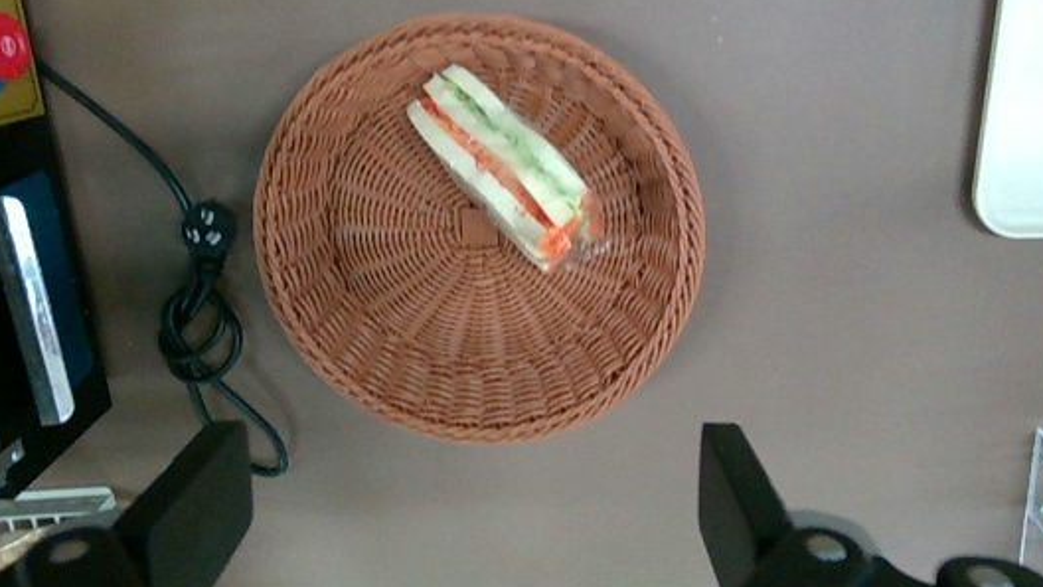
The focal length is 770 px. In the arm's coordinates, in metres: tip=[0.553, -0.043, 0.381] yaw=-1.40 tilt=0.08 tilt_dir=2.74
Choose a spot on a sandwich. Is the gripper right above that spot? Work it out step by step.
Sandwich: at (504, 168)
Going straight down, the gripper lands at: (535, 165)
Gap right in the picture ≈ -0.019 m
Gap up in the picture ≈ -0.003 m
Picture right, in the arm's axes = (cos(yaw), sin(yaw)) = (cos(-1.40), sin(-1.40)) = (0.170, -0.985)
Picture up, in the arm's axes = (-sin(yaw), cos(yaw)) = (0.985, 0.170)
Move = gap right * picture right + gap up * picture up = -0.019 * (0.170, -0.985) + (-0.003) * (0.985, 0.170) = (-0.006, 0.018) m
New position = tip + move = (0.553, -0.043) + (-0.006, 0.018) = (0.547, -0.025) m
Distance to move = sqrt((-0.006)^2 + 0.018^2) = 0.019 m
Lined up (within 0.02 m)? 0.019 < 0.02, so yes
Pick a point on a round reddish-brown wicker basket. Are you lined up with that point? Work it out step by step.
Round reddish-brown wicker basket: at (317, 295)
Going straight down, the gripper lands at: (535, 165)
Gap right in the picture ≈ -0.157 m
Gap up in the picture ≈ -0.106 m
Picture right, in the arm's axes = (cos(yaw), sin(yaw)) = (cos(-1.40), sin(-1.40)) = (0.170, -0.985)
Picture up, in the arm's axes = (-sin(yaw), cos(yaw)) = (0.985, 0.170)
Move = gap right * picture right + gap up * picture up = -0.157 * (0.170, -0.985) + (-0.106) * (0.985, 0.170) = (-0.131, 0.137) m
New position = tip + move = (0.553, -0.043) + (-0.131, 0.137) = (0.422, 0.094) m
Distance to move = sqrt((-0.131)^2 + 0.137^2) = 0.190 m
Lined up (within 0.02 m)? 0.190 >= 0.02, so no
